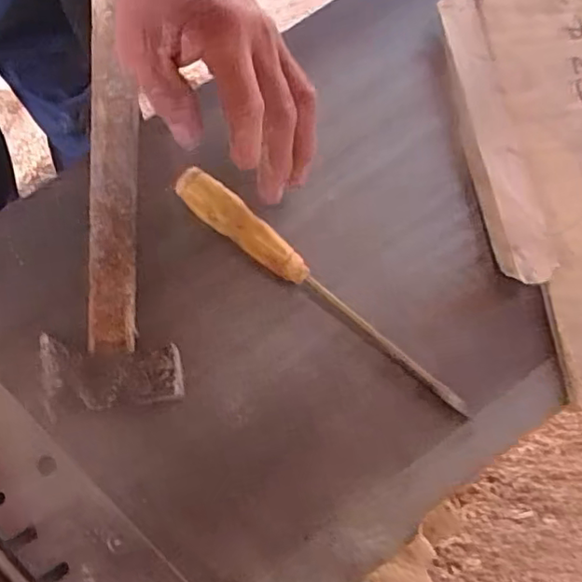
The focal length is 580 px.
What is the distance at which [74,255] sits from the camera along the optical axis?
14.79 inches

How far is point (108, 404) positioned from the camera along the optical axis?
33.8cm

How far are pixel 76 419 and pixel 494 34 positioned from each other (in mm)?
423

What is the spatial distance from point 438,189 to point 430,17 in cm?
14.1

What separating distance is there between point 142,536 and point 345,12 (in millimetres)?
433

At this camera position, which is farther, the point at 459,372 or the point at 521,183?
the point at 521,183

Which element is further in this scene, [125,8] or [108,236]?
[108,236]

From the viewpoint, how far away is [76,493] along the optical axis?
34.3 cm

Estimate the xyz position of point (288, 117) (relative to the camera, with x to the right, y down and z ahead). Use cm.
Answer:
(-0.6, -10.2, 35.8)

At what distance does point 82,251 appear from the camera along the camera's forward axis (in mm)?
375

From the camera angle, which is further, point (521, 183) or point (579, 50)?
point (579, 50)

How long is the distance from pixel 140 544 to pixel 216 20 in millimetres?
308

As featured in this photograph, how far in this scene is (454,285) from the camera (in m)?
0.43

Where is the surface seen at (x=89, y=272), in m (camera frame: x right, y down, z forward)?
(-0.136, -0.011, 0.369)

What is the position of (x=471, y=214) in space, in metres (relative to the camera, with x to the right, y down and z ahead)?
(0.124, -0.053, 0.453)

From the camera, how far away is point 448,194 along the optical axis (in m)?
0.45

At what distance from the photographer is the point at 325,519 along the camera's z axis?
36.6cm

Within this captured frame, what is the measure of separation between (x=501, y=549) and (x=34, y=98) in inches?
34.81

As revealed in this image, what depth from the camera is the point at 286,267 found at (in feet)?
1.28

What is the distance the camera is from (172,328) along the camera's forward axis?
15.29 inches

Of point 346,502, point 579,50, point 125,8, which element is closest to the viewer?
point 125,8

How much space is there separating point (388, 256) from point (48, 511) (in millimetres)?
284

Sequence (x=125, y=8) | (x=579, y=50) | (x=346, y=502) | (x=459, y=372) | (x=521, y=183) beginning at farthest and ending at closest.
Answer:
1. (x=579, y=50)
2. (x=521, y=183)
3. (x=459, y=372)
4. (x=346, y=502)
5. (x=125, y=8)
